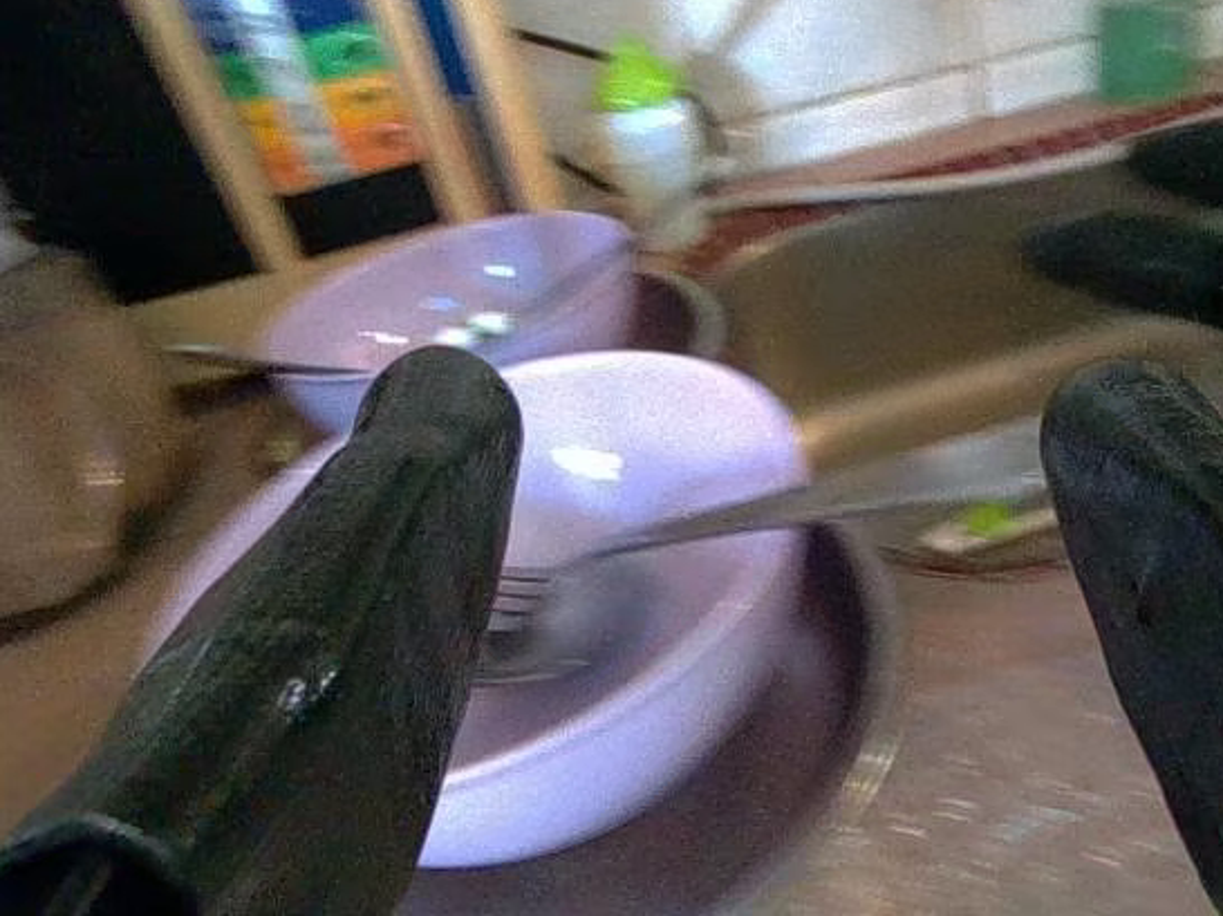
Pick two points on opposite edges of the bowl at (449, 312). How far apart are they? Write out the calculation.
Actual size ≈ 13.6 cm
Opposite edges: (298, 360), (631, 255)
Size in the image = √((631 − 298)² + (360 − 255)²) = 349 px
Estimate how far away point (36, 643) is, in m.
0.315
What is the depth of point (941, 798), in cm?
19.7
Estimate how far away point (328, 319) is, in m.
0.372
